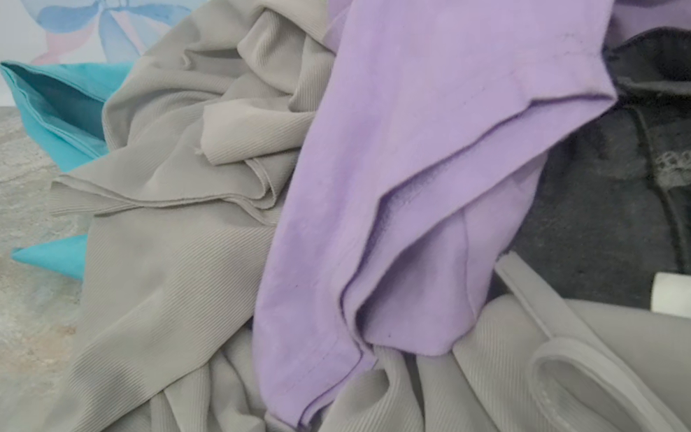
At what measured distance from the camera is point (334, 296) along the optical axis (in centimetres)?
16.4

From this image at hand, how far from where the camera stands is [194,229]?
20.4cm

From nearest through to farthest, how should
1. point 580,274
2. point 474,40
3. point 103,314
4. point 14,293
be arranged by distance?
point 580,274 < point 474,40 < point 103,314 < point 14,293

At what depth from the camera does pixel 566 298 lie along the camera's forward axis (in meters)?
0.125

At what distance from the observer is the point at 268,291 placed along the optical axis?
0.644ft

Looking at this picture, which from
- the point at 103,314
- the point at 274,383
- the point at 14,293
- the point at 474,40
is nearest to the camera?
the point at 474,40

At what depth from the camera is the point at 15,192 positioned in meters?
0.359

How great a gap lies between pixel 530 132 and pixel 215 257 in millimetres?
129

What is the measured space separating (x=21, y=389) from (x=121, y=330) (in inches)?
2.90

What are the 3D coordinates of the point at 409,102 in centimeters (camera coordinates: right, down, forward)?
(2.2, -3.5, 15.9)

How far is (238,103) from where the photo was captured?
0.778 ft

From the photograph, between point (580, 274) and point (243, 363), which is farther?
point (243, 363)

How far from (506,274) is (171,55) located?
0.736ft

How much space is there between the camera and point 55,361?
0.250 metres

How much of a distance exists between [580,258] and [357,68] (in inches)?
4.24

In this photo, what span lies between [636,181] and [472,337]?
0.070 m

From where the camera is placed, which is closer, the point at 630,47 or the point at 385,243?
the point at 385,243

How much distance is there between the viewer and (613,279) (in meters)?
0.122

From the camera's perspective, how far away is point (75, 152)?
0.306m

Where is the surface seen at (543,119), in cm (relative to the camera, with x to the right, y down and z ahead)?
(5.8, -2.6, 13.1)

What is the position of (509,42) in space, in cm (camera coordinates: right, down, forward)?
(5.0, -4.9, 14.1)

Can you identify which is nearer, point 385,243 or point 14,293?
point 385,243

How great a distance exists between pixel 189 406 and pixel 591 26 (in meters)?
0.192
